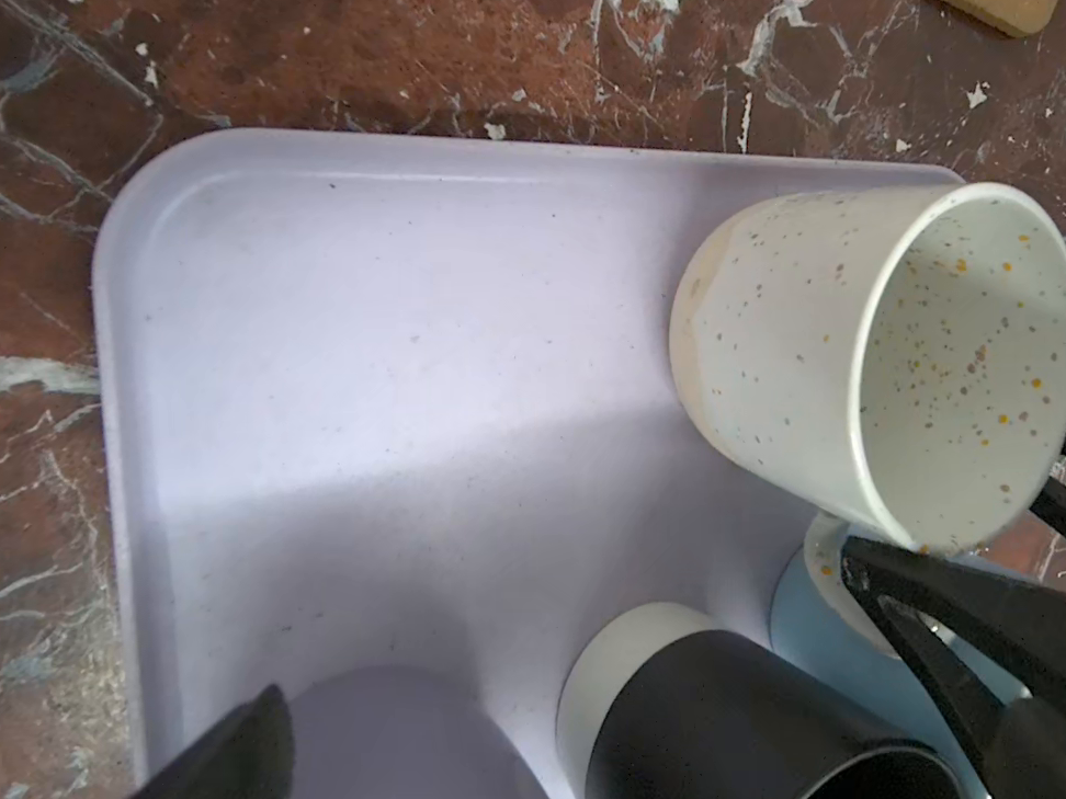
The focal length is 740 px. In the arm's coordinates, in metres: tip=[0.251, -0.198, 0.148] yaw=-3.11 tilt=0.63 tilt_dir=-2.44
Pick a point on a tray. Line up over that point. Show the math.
Tray: at (414, 471)
Where the gripper would land: (393, 469)
Error right in the picture ≈ 0.006 m
Error up in the picture ≈ -0.002 m
Picture right, in the arm's axes = (cos(yaw), sin(yaw)) = (cos(-3.11), sin(-3.11)) = (-1.000, -0.032)
Picture up, in the arm's axes = (-sin(yaw), cos(yaw)) = (0.032, -1.000)
Move = error right * picture right + error up * picture up = 0.006 * (-1.000, -0.032) + (-0.002) * (0.032, -1.000) = (-0.006, 0.002) m
Goal = tip + move = (0.251, -0.198) + (-0.006, 0.002) = (0.245, -0.196) m
Distance to move = sqrt((-0.006)^2 + 0.002^2) = 0.006 m
Lined up to begin with (within 0.02 m)? 0.006 < 0.02, so yes
